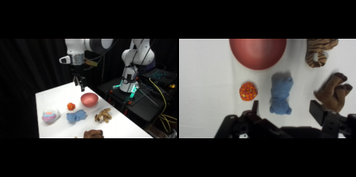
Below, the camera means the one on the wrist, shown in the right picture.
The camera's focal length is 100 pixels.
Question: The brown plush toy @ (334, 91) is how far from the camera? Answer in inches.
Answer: 14.7 inches

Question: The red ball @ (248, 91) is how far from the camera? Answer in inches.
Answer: 13.9 inches

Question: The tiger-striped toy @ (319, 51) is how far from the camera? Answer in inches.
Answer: 11.9 inches

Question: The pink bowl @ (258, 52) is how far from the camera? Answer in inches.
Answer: 13.6 inches

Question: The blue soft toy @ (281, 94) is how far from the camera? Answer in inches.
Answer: 13.8 inches

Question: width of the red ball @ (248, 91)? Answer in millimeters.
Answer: 63 millimeters

